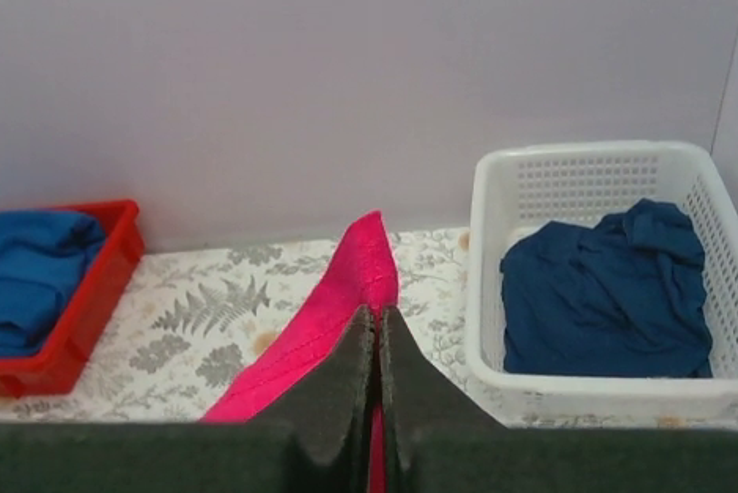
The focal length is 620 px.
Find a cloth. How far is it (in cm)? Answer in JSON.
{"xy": [605, 300], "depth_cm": 65.0}
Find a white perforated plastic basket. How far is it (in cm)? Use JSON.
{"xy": [531, 186], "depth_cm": 76.8}
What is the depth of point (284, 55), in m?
0.718
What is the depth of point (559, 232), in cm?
73.8
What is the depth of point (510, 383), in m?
0.519
